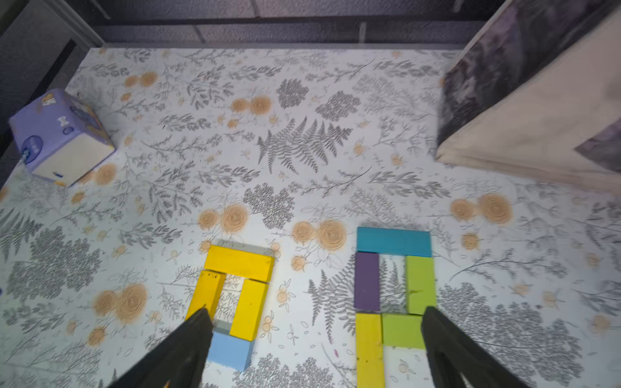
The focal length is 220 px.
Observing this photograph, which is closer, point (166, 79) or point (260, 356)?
point (260, 356)

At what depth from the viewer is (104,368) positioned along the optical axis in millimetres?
278

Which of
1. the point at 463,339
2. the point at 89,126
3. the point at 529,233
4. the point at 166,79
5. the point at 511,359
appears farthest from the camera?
the point at 166,79

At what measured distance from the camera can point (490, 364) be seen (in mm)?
64

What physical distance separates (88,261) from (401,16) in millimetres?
648

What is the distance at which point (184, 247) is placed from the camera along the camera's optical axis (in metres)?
0.320

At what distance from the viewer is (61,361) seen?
0.286m

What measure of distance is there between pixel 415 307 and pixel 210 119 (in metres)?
0.418

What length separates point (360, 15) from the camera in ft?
1.341

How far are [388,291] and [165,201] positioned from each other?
35.5 cm

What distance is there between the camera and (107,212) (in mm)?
356

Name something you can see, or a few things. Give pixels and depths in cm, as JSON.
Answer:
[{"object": "yellow stem", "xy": [369, 350], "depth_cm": 23.9}]

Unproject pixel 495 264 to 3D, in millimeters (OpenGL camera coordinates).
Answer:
(222, -78, -265)

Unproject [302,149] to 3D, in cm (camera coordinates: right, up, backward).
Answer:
(-1.7, 6.9, -35.1)

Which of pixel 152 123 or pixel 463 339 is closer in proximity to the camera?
pixel 463 339

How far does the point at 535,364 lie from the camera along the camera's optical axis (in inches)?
9.01

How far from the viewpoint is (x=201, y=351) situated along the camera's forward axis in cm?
8.8

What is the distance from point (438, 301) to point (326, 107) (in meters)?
0.308
